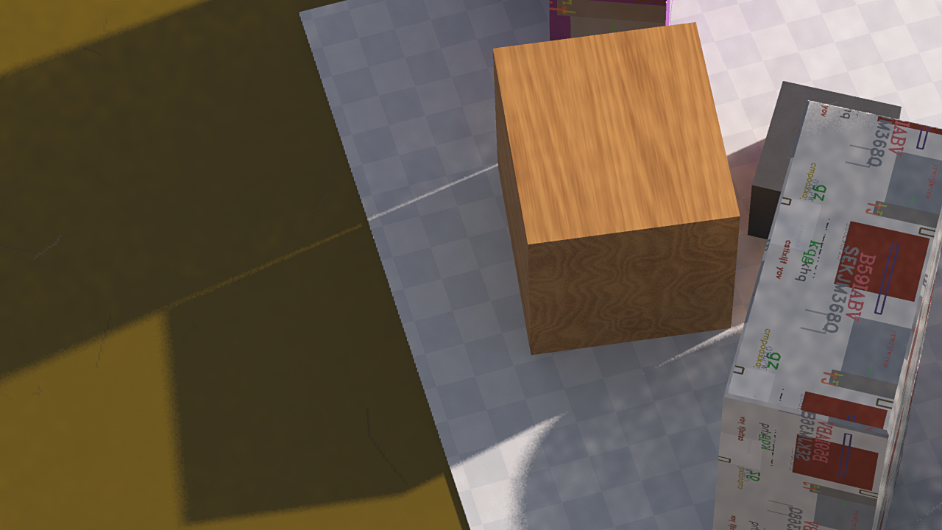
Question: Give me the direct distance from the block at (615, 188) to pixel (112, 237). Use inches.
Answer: 6.9

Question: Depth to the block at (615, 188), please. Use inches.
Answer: 34.3

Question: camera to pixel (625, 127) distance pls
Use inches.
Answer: 34.8

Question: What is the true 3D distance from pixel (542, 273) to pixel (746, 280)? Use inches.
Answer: 3.3

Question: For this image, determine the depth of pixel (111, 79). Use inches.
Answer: 38.6

